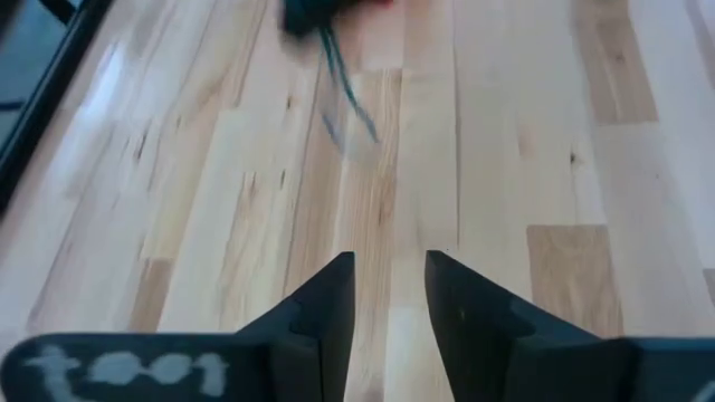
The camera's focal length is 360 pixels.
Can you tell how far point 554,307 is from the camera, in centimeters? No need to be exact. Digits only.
21
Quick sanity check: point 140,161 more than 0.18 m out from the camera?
yes
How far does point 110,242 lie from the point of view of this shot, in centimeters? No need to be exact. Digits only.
31
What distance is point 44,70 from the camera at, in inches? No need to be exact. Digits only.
17
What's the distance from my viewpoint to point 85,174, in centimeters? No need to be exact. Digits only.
36
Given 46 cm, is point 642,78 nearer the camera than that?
yes
